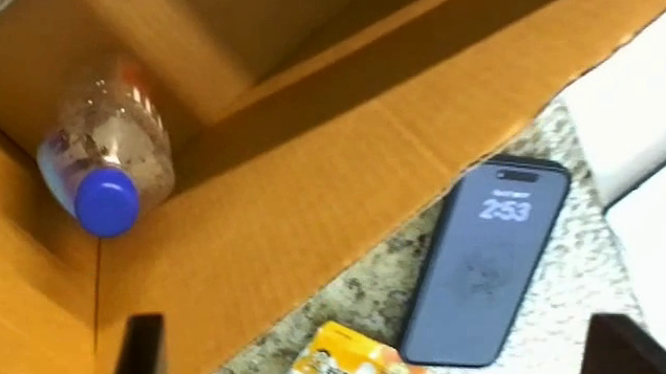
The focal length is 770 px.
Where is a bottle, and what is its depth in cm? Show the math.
Position in the image: (111, 139)
Edge pixels: (44, 177), (164, 126)
Span in the image = √((164 - 44)² + (177 - 126)²) = 130 px
Real span ≈ 7.0 cm
Distance = focal length · real span / span in the image = 770 · 7.0 / 130 = 41.5 cm
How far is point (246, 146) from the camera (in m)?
0.466
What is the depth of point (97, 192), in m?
0.360
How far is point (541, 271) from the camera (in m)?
0.492
